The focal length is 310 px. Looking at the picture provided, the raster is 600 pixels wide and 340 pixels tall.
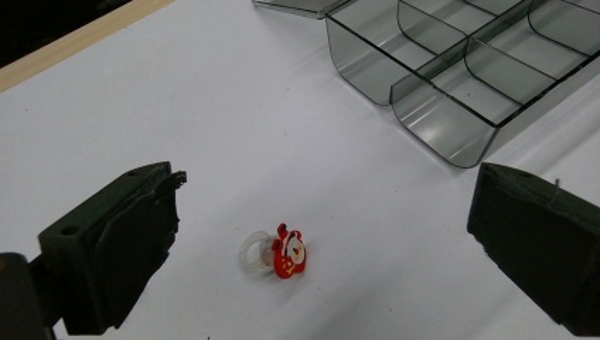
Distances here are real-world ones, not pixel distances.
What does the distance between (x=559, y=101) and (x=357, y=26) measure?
129 mm

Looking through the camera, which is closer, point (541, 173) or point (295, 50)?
point (541, 173)

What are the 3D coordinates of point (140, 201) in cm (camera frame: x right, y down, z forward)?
(-3.8, 0.8, 7.3)

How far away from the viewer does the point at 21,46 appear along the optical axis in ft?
4.727

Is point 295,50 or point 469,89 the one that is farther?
point 295,50

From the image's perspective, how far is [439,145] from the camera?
176mm

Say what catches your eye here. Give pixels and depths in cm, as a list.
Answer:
- tabletop [212,106]: 22.9 cm
- small red charm [286,252]: 14.5 cm

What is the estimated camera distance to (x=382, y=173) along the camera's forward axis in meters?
0.176

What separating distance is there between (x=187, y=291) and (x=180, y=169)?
0.080 m

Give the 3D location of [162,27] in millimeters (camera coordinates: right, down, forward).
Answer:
(-136, -140, 299)

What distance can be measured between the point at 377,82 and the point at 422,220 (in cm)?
8.4

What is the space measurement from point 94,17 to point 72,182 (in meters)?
1.413

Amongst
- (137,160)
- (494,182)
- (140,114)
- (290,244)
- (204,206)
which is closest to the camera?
(494,182)

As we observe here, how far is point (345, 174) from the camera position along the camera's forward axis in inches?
7.09

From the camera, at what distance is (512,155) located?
16.8 cm

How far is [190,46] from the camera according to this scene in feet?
0.900

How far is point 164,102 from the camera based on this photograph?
24.1cm

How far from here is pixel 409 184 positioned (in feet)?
0.557
